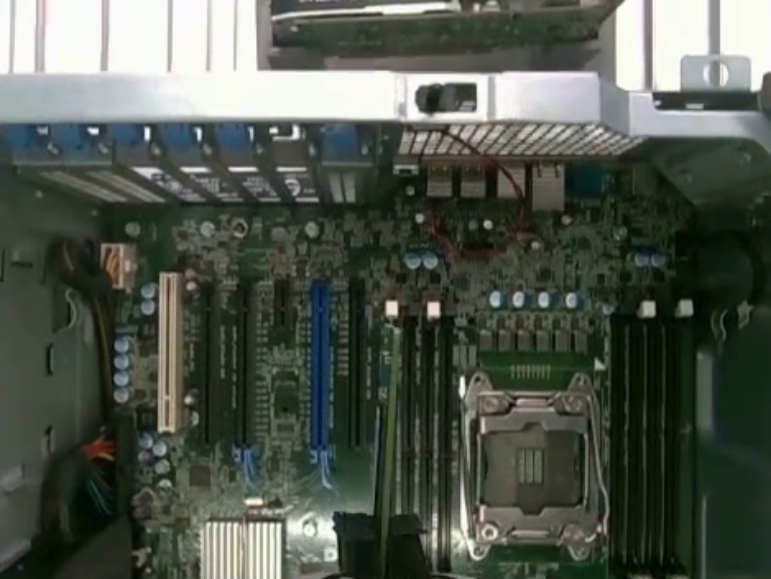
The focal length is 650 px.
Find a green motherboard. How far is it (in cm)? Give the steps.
Pixel: (285, 329)
Endpoints: (120, 413), (692, 398)
Apparent span = √((692 − 120)² + (413 − 398)²) = 572 px
Actual span ≈ 31.7 cm
Distance from the camera = focal length × actual span ÷ apparent span = 650 × 31.7 ÷ 572 = 36.0 cm
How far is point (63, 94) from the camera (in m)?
0.21
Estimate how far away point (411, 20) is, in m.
0.30
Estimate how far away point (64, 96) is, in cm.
21.1
